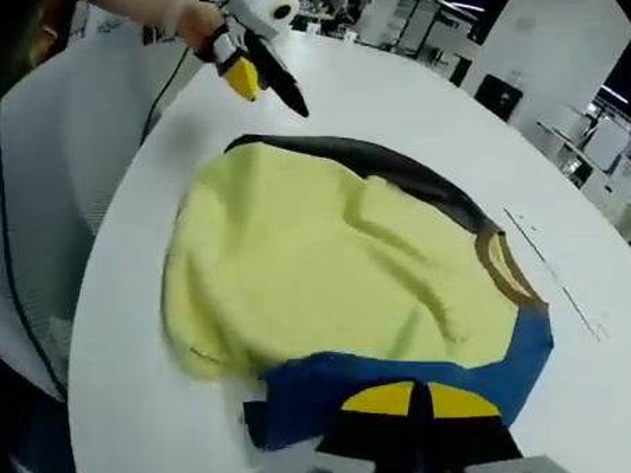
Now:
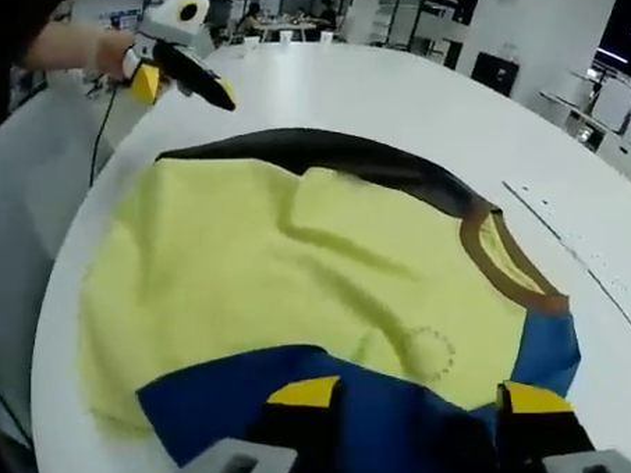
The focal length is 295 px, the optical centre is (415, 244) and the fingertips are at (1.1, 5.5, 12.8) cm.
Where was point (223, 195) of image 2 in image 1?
[304, 184]
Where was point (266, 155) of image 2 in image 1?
[339, 158]
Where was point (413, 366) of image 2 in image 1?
[444, 332]
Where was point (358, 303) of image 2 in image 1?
[405, 286]
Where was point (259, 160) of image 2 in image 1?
[335, 161]
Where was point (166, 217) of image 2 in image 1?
[259, 194]
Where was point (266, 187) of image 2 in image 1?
[338, 184]
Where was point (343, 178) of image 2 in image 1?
[393, 188]
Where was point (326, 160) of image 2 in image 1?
[382, 171]
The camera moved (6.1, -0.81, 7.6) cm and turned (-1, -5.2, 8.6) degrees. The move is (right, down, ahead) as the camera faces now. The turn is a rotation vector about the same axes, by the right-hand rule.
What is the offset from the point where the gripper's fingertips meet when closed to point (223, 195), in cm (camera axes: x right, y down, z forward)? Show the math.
In image 1: (304, 184)
Lens distortion: too large to triangulate
Depth ≈ 19.2 cm
Right of the camera ≈ -15.0 cm
Down from the camera ≈ -3.9 cm
Offset = (right, down, depth) − fingertips = (-15.0, -3.9, 19.2) − (1.1, 5.5, 12.8) = (-16.1, -9.4, 6.4) cm
Between the fingers? no
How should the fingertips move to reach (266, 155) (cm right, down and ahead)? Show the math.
In image 1: (339, 158)
Lens distortion: too large to triangulate
Depth ≈ 22.2 cm
Right of the camera ≈ -12.9 cm
Down from the camera ≈ -7.8 cm
Offset = (right, down, depth) − fingertips = (-12.9, -7.8, 22.2) − (1.1, 5.5, 12.8) = (-14.0, -13.3, 9.4) cm
Between the fingers? no
